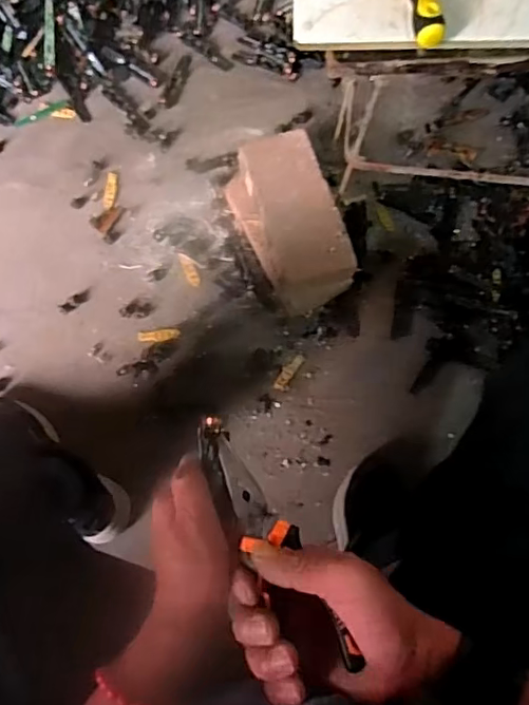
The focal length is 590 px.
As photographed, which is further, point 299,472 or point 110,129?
point 110,129

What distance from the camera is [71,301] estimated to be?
83.5 centimetres

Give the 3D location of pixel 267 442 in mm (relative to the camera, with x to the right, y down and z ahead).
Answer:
(3, 122, 802)

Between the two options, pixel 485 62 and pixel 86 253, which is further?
pixel 86 253

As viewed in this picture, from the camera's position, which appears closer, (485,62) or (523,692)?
(523,692)

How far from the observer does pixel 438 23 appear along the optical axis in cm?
43.8

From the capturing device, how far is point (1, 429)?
0.543 m

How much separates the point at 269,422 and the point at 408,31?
499 mm

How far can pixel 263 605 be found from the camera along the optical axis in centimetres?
34.5

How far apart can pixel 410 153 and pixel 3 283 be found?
0.630 meters

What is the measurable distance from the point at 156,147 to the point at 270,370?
0.384m

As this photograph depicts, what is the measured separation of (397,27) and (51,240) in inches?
22.69

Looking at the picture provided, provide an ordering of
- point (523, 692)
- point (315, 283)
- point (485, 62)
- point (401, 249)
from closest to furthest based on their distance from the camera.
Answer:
point (523, 692) < point (485, 62) < point (315, 283) < point (401, 249)

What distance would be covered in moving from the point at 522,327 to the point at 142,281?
0.526 m

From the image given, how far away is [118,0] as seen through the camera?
898 mm

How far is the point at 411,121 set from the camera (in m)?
0.913

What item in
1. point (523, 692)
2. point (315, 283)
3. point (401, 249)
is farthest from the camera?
point (401, 249)

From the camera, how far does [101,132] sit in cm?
89.4

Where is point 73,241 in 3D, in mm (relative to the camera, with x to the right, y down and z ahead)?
(-282, -164, 854)

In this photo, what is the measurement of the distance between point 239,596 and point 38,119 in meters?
0.815

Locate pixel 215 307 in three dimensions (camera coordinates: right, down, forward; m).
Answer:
(-0.070, -0.064, 0.838)

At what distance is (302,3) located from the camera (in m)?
0.457

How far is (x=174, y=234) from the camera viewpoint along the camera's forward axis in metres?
0.869
